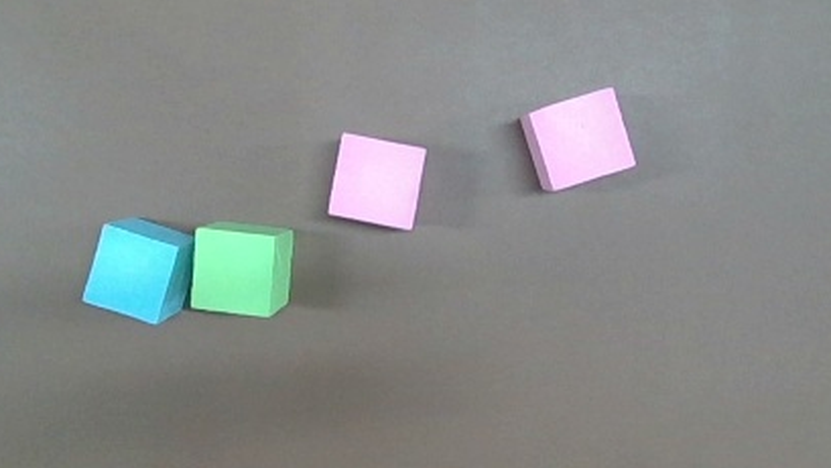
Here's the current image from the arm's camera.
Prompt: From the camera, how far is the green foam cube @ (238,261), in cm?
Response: 56.9cm

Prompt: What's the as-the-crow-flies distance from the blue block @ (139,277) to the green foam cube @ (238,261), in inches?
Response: 3.0in

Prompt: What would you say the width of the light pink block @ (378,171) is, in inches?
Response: 2.4in

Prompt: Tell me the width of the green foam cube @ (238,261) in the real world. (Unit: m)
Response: 0.070m

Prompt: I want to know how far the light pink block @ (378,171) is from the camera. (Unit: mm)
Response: 566mm

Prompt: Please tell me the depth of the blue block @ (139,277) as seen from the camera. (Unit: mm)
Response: 575mm

